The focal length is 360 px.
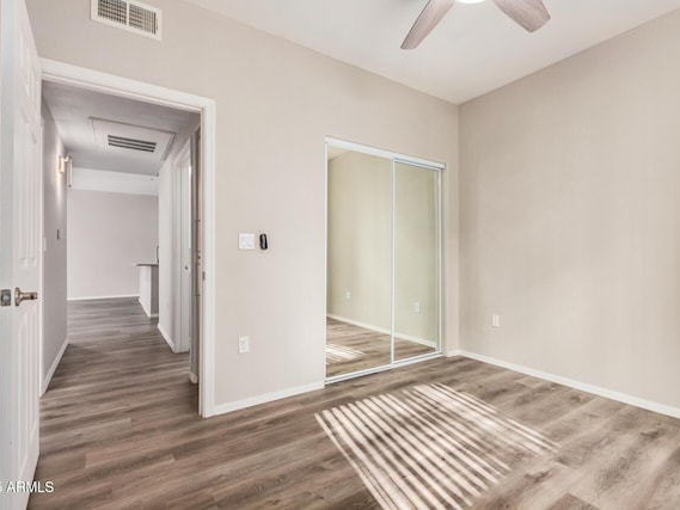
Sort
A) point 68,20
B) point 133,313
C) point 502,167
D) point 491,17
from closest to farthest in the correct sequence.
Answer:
1. point 68,20
2. point 491,17
3. point 502,167
4. point 133,313

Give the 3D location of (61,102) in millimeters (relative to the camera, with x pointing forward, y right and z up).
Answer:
(3381, -2526, 1391)

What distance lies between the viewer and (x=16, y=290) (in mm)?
1389

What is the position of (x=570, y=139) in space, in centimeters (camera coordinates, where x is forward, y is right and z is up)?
(310, 202, 101)

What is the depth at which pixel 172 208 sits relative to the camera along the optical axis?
4435 millimetres

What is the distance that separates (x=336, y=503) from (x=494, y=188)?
10.5ft

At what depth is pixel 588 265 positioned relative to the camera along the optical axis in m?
2.99

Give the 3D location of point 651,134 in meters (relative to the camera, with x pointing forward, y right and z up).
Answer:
(2.62, 2.32, 0.90)

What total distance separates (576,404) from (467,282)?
5.18ft

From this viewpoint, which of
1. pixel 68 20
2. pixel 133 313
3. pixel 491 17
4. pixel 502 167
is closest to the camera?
pixel 68 20

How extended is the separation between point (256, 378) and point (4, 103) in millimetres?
2150

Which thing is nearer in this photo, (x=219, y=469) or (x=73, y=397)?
(x=219, y=469)

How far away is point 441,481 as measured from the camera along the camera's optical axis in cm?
181

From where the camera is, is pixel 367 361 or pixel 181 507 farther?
pixel 367 361

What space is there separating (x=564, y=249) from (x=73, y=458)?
3.83 metres

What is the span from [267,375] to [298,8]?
8.82 ft

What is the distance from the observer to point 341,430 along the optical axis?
2.35 meters

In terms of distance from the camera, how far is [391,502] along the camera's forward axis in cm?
167

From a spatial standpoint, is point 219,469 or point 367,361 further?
point 367,361

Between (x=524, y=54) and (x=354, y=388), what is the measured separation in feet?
10.6

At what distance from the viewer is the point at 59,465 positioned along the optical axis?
2.01m

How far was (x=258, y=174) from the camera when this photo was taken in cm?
278

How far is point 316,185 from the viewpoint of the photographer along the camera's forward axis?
3080mm
